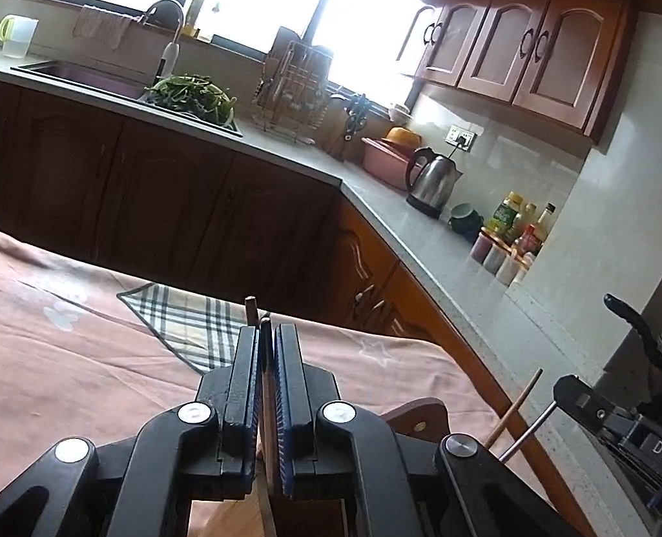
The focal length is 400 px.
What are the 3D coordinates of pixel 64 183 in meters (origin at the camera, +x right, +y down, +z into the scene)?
(-0.784, -0.246, 0.977)

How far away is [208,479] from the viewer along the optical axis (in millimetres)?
67

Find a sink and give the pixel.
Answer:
(88, 77)

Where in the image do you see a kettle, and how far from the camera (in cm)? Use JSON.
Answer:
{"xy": [434, 177], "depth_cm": 143.1}

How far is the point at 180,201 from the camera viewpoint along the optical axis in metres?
1.129

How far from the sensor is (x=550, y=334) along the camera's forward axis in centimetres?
83.6

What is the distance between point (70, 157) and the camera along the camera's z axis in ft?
3.117

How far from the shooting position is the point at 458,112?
1.599m

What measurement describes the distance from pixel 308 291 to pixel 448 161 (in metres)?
0.705

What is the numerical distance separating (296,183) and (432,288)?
2.017 ft

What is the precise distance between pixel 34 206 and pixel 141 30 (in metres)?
0.847

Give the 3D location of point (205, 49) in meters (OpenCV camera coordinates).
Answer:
(-0.498, -0.912, 1.420)

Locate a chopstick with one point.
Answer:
(525, 393)

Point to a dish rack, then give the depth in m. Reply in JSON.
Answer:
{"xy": [301, 84], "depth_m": 1.496}

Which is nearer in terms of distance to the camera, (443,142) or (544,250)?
(544,250)

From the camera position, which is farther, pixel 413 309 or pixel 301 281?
pixel 301 281

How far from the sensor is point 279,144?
1.336 metres

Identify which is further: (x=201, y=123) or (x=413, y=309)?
(x=201, y=123)

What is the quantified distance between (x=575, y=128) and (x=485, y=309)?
51.5cm

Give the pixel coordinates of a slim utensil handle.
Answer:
(264,374)

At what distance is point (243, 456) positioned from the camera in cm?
7.4

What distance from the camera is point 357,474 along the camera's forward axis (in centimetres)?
6.7
